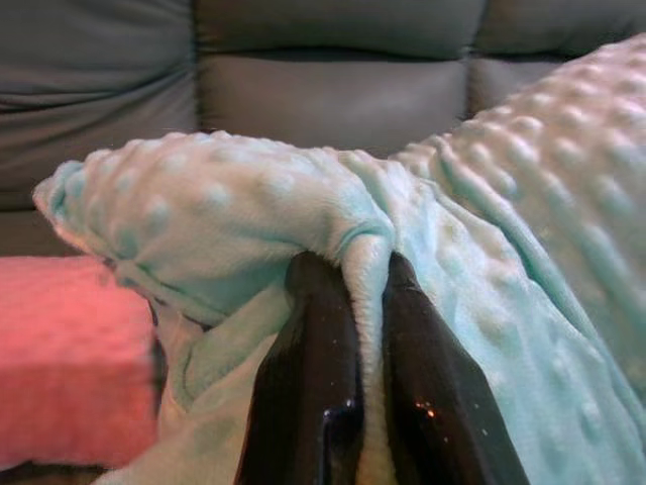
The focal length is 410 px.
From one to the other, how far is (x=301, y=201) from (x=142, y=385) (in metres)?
0.349

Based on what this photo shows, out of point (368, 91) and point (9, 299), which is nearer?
point (9, 299)

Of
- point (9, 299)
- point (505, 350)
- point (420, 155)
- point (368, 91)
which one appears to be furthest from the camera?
point (368, 91)

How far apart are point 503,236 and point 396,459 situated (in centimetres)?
10.4

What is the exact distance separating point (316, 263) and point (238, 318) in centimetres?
3.8

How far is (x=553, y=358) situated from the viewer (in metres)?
0.119

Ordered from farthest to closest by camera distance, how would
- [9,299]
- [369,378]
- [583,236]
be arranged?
1. [9,299]
2. [583,236]
3. [369,378]

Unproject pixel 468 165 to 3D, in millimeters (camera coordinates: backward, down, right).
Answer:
(-181, -34, 62)

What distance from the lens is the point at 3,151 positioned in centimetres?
58.1

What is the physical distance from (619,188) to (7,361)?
0.426 metres

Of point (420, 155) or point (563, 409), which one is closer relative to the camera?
point (563, 409)

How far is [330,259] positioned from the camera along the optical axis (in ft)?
0.300

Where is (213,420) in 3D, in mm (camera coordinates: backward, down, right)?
(-88, 38, -25)

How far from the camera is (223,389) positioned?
0.102m

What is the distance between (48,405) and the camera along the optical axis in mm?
330

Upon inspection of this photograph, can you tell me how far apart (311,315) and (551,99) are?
0.613ft

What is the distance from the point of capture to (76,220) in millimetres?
157

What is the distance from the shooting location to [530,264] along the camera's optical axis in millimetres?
144

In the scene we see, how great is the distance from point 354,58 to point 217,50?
270 millimetres

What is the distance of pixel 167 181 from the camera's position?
0.125 m

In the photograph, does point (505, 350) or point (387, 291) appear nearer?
point (387, 291)

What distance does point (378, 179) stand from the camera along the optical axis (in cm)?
14.1

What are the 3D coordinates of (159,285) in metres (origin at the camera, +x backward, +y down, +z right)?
(-0.127, 0.013, -0.052)
